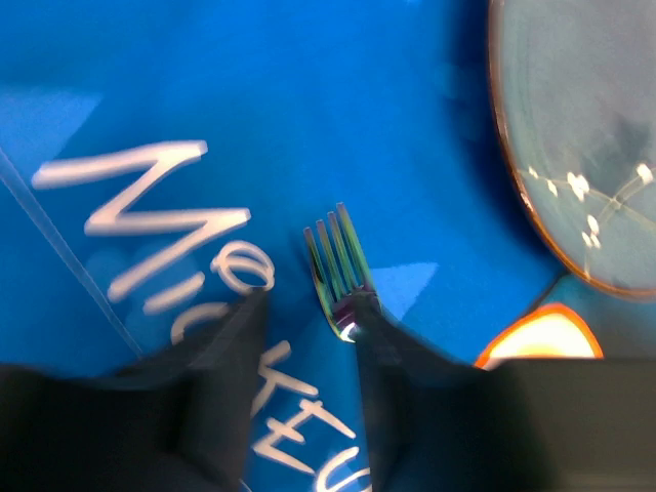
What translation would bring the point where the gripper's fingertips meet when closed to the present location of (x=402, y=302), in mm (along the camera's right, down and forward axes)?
(38, 4, 19)

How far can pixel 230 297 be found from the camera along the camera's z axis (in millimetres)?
140

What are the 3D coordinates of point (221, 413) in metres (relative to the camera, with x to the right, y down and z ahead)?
(-0.021, 0.033, 0.083)

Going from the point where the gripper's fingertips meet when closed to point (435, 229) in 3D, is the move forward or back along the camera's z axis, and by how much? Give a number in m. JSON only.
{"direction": "forward", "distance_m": 0.022}

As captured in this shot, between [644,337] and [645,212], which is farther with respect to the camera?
[644,337]

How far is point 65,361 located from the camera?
12.2 cm

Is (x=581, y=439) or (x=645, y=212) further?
(x=645, y=212)

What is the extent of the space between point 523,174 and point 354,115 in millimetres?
72

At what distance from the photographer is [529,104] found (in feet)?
0.578

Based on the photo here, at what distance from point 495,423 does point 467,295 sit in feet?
0.520

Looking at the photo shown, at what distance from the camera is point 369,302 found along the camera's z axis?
12.5 cm

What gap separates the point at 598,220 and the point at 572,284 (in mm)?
35

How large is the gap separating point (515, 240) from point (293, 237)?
0.363 feet

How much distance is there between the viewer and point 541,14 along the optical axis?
0.175 metres

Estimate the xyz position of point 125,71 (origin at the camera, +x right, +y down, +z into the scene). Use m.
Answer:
(-0.061, -0.056, 0.122)

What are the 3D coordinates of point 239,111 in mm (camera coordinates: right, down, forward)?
(-29, -48, 136)

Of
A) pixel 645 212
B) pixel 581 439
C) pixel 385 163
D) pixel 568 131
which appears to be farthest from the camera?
pixel 645 212

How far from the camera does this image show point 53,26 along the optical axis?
0.114 metres

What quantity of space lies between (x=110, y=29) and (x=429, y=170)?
0.407ft

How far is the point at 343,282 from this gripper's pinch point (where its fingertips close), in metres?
0.015

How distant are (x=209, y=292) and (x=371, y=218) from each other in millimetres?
68

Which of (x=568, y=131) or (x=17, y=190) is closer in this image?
(x=17, y=190)

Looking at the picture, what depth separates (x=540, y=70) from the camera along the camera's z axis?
17.9cm

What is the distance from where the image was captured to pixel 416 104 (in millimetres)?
163

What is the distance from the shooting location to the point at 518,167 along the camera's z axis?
0.158 m

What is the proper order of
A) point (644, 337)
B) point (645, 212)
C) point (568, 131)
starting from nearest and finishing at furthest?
point (568, 131)
point (645, 212)
point (644, 337)

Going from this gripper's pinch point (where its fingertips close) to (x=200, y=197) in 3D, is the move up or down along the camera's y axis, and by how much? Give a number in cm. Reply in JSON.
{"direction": "up", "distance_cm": 3.5}
